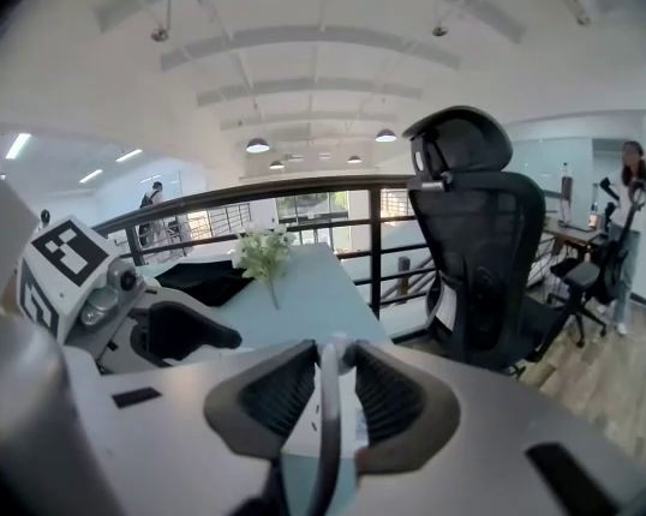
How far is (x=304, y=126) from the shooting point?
489.4 centimetres

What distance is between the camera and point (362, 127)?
193.55 inches

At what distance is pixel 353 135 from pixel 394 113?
151.2 centimetres

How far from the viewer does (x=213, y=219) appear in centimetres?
472.5

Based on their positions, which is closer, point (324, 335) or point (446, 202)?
point (324, 335)

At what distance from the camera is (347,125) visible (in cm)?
480.8

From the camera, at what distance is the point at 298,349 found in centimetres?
9.2

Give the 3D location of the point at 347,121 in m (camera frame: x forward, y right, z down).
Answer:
(4.646, 0.684, -4.155)

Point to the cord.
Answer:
(323, 457)

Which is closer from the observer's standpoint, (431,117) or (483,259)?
(431,117)

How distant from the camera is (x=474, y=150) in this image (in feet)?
0.93

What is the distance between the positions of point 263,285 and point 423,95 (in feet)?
18.68

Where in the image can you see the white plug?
(336, 357)

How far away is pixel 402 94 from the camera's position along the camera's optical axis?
320.5cm

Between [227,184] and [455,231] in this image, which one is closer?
[455,231]

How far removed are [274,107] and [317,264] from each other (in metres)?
5.35

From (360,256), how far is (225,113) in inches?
213.58

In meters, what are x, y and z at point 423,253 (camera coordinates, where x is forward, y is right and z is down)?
(2.760, 1.675, -0.059)

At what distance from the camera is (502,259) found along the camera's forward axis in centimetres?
31.9
